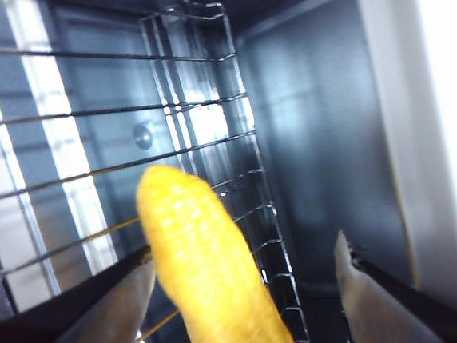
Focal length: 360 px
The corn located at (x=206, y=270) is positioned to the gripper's left.
